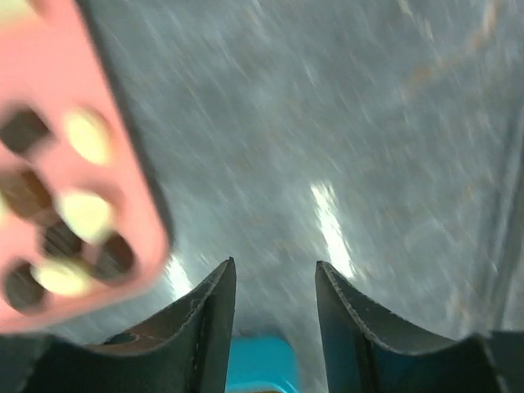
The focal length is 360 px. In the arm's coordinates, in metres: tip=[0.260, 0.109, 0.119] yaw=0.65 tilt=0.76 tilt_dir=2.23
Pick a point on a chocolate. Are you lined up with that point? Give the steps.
Chocolate: pixel (114, 263)
Where the gripper would land, going straight down: (279, 233)
Error right in the picture ≈ -0.112 m
Error up in the picture ≈ -0.017 m
Picture right, in the arm's axes = (cos(yaw), sin(yaw)) = (cos(0.65), sin(0.65)) = (0.796, 0.605)
Picture up, in the arm's axes = (-sin(yaw), cos(yaw)) = (-0.605, 0.796)
Move = error right × picture right + error up × picture up = -0.112 × (0.796, 0.605) + (-0.017) × (-0.605, 0.796) = (-0.079, -0.081) m
Target = tip + move = (0.260, 0.109) + (-0.079, -0.081) = (0.181, 0.028) m
Length of the move = √((-0.079)² + (-0.081)²) = 0.113 m
Lined up (within 0.02 m)? 0.113 ≥ 0.02, so no
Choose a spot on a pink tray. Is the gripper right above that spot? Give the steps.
Pink tray: pixel (46, 67)
Where the gripper would land, going straight down: (279, 233)
Error right in the picture ≈ -0.154 m
Error up in the picture ≈ 0.115 m
Picture right, in the arm's axes = (cos(yaw), sin(yaw)) = (cos(0.65), sin(0.65)) = (0.796, 0.605)
Picture up, in the arm's axes = (-sin(yaw), cos(yaw)) = (-0.605, 0.796)
Move = error right × picture right + error up × picture up = -0.154 × (0.796, 0.605) + 0.115 × (-0.605, 0.796) = (-0.192, -0.002) m
Target = tip + move = (0.260, 0.109) + (-0.192, -0.002) = (0.068, 0.107) m
Length of the move = √((-0.192)² + (-0.002)²) = 0.192 m
Lined up (within 0.02 m)? 0.192 ≥ 0.02, so no
